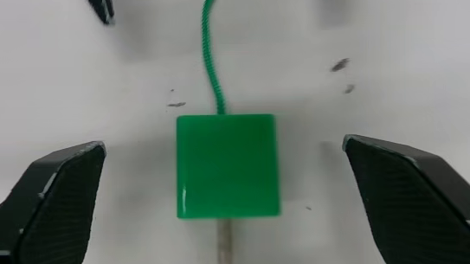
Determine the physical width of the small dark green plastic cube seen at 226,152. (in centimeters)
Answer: 2.7 cm
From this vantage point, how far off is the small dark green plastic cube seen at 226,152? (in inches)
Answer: 3.7 in
